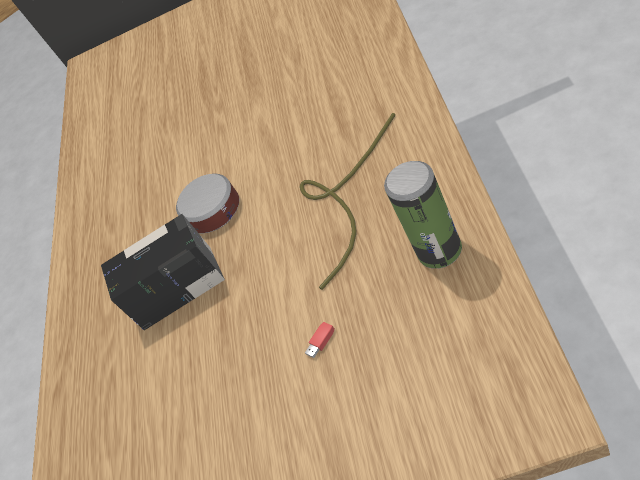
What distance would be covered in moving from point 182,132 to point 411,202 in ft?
1.819

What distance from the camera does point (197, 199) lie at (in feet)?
3.394

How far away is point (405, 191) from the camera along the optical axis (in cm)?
76.4

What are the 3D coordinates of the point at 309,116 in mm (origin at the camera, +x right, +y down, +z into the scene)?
(-15, -182, 1106)

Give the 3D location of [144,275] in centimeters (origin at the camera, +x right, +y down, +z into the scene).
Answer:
(-21.5, 4.4, 92.1)

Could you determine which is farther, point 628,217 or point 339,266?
point 628,217

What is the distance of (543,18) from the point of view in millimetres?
1974

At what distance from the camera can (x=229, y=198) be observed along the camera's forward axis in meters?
1.022

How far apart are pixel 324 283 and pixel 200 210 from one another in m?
0.225

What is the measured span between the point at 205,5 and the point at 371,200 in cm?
66.3

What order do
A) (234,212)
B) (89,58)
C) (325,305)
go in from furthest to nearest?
(89,58) → (234,212) → (325,305)

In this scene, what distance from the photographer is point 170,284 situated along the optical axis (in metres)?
0.941

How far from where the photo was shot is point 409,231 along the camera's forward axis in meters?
0.810

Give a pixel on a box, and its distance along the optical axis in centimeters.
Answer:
(161, 272), 92.2 centimeters

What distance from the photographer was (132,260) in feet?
3.102

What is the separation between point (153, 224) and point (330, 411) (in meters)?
0.439

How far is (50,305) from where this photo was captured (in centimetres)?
107.3

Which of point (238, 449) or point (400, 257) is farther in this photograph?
point (400, 257)
